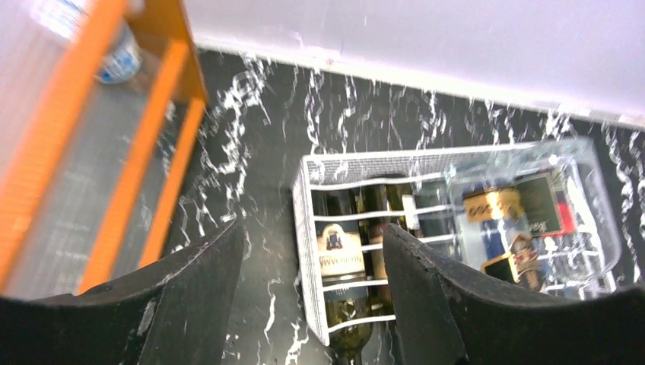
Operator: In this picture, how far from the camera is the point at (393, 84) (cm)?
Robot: 60.3 centimeters.
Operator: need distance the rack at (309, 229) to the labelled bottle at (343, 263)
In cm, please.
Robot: 7.7 centimeters.
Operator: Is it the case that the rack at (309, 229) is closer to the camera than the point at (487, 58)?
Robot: Yes.
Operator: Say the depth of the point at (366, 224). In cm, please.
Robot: 44.9 centimeters.
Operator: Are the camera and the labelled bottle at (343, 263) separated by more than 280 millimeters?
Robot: Yes.
